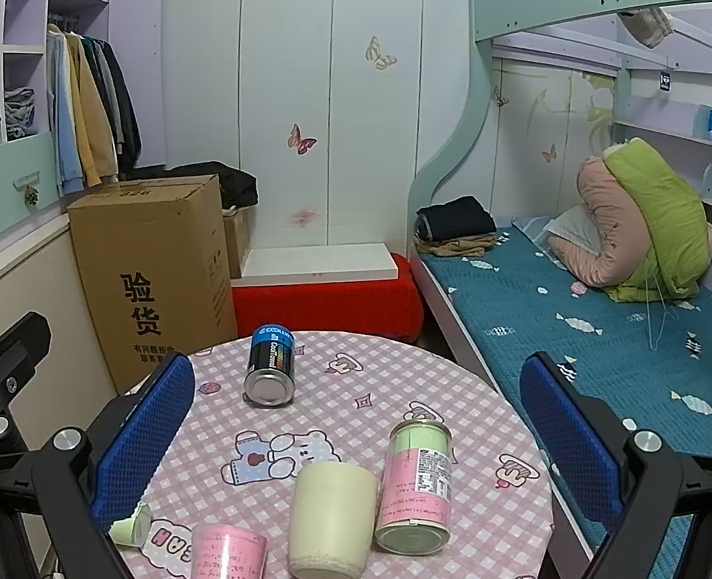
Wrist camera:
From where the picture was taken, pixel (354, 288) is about 1.60 m away.
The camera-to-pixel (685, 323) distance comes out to 1.10 m.
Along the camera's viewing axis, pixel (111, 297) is 1.13 m out.
